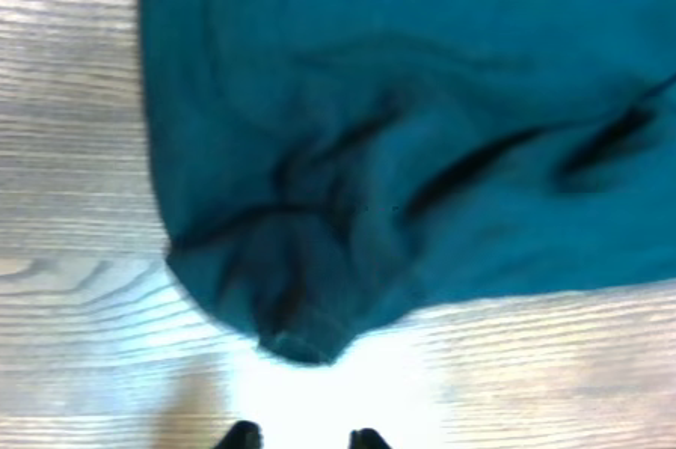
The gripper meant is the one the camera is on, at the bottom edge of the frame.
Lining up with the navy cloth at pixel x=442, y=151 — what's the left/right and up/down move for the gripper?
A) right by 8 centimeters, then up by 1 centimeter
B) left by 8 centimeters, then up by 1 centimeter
A) right by 8 centimeters, then up by 1 centimeter
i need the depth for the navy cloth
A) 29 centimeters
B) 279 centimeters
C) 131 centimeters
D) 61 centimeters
A) 29 centimeters
